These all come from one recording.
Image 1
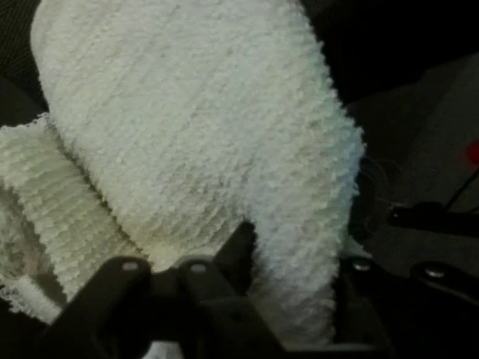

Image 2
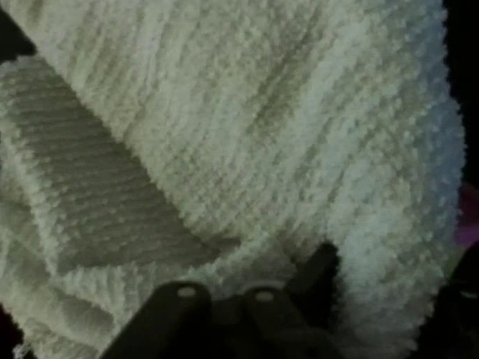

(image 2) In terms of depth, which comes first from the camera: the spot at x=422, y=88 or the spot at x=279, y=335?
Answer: spot at x=279, y=335
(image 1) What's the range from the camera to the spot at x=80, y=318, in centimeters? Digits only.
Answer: 9.8
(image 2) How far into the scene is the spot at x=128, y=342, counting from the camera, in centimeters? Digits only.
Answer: 10.5
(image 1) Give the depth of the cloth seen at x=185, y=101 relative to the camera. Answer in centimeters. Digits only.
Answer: 16.1
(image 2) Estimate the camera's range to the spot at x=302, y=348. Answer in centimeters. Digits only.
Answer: 9.5
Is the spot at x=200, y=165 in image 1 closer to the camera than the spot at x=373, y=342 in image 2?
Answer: no
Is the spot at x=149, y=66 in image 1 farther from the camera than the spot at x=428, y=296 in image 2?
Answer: yes
